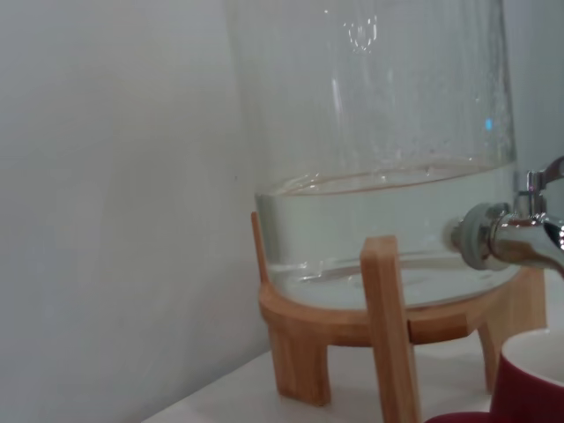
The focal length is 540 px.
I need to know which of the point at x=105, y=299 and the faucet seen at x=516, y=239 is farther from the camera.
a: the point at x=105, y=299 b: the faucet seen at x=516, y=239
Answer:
a
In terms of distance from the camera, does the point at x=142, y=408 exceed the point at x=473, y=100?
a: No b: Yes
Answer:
b
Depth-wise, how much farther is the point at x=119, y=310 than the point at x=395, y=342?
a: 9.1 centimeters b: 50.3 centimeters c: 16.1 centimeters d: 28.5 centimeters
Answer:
c
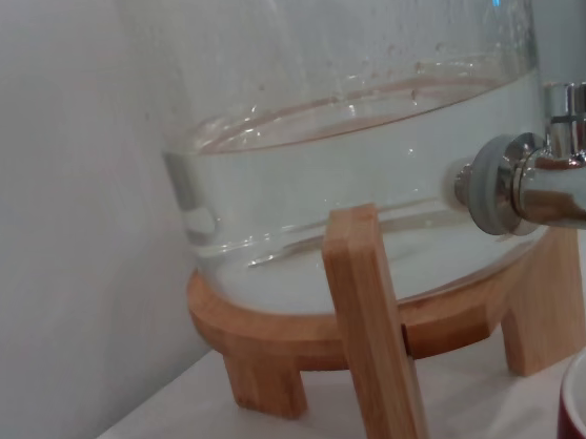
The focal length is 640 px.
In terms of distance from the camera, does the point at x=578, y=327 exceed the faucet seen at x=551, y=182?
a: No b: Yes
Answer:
b
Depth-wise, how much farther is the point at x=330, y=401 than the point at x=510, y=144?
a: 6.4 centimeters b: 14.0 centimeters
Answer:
b
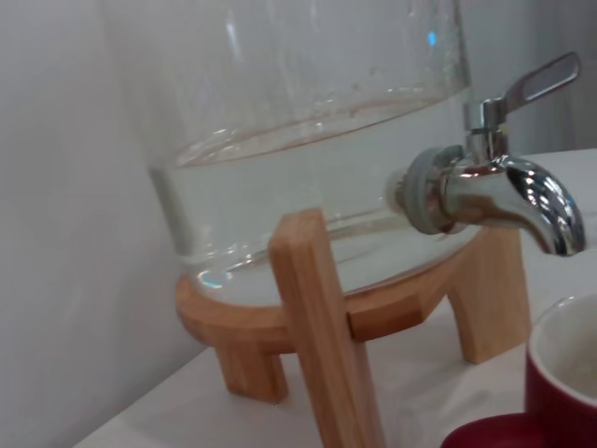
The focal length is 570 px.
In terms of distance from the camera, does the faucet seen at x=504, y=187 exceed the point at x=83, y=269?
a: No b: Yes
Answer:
a
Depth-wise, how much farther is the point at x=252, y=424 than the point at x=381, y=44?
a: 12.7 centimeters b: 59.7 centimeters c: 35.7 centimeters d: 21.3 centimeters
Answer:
a
